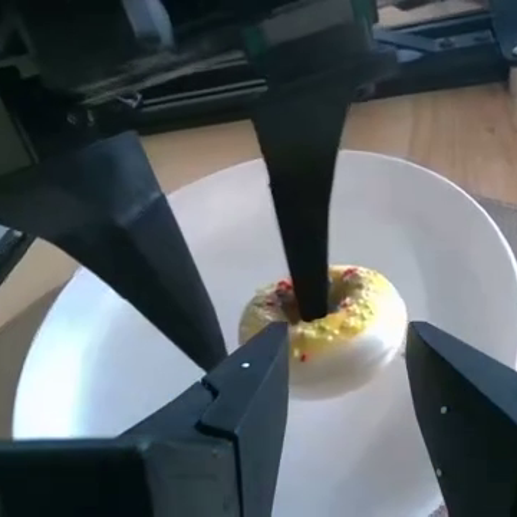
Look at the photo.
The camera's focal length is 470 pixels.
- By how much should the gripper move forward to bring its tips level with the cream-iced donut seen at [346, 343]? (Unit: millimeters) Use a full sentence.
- Measured along the approach axis, the fingertips are short of the cream-iced donut seen at [346, 343] by 13 millimeters.
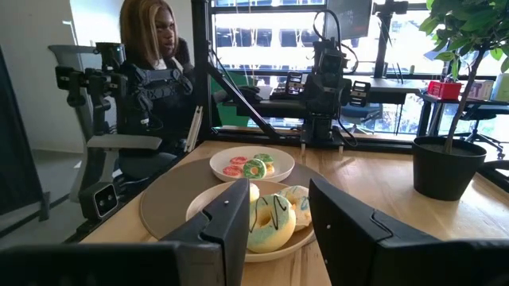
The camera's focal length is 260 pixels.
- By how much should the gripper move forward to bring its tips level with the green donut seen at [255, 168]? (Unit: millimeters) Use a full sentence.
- Measured along the approach axis, the fingertips are short of the green donut seen at [255, 168] by 405 millimeters.
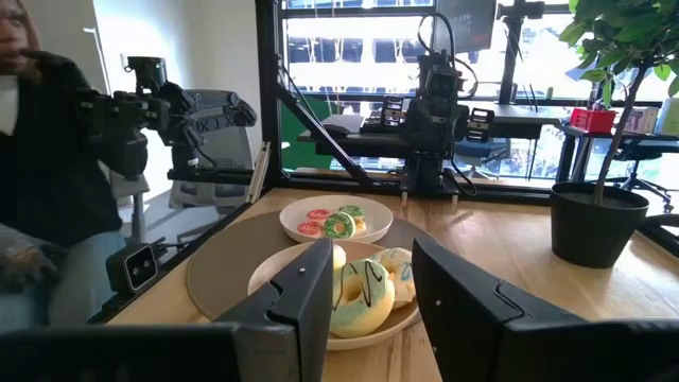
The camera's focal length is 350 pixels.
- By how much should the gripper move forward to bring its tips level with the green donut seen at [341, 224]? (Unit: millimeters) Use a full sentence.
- Measured along the approach axis, the fingertips are short of the green donut seen at [341, 224] by 405 millimeters.
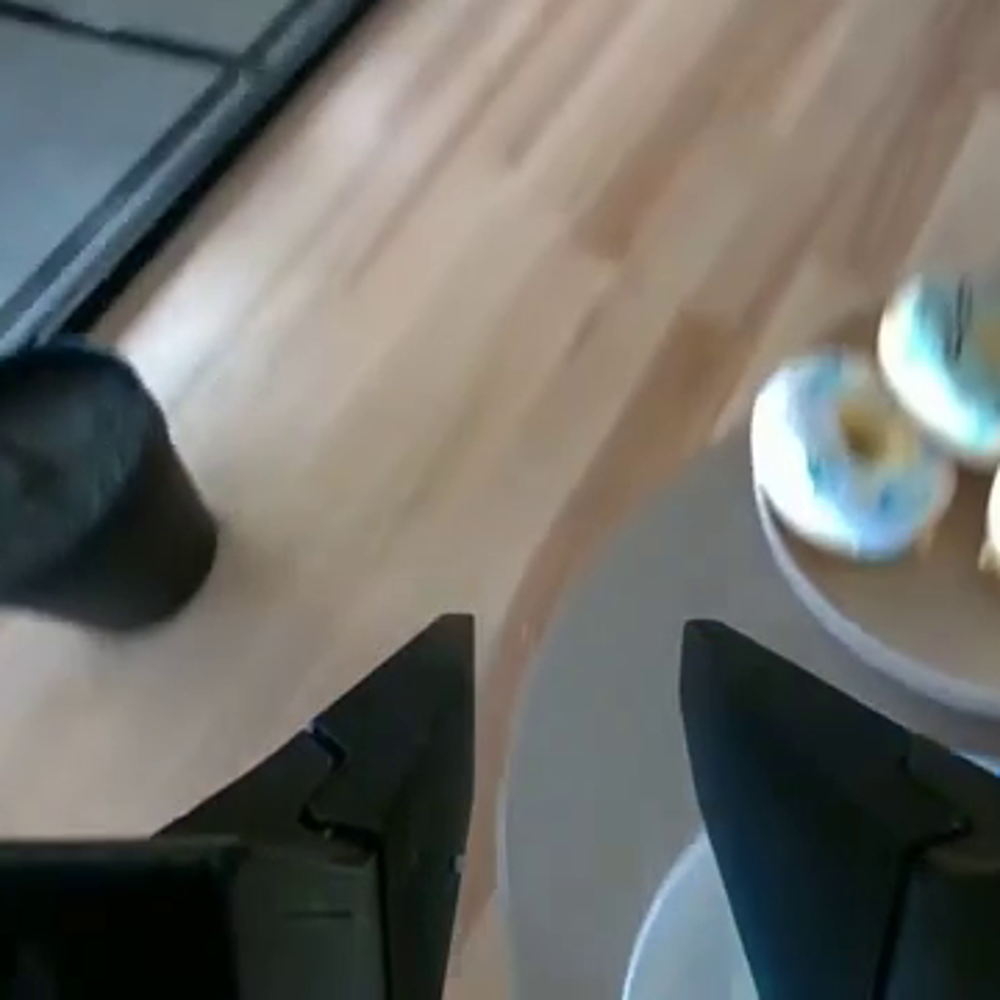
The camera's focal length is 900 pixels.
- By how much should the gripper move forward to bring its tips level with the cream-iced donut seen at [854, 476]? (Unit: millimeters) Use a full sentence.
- Measured along the approach axis, the fingertips are short of the cream-iced donut seen at [854, 476] by 223 millimeters.
